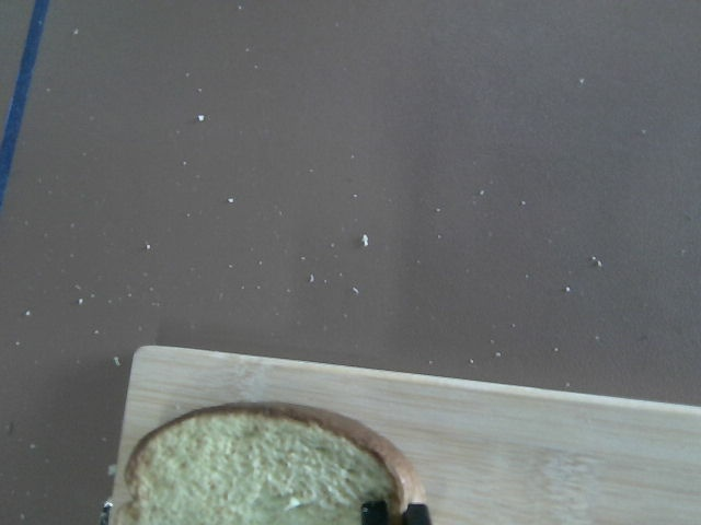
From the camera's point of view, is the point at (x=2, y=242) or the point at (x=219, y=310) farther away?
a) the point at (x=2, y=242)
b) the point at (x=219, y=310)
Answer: a)
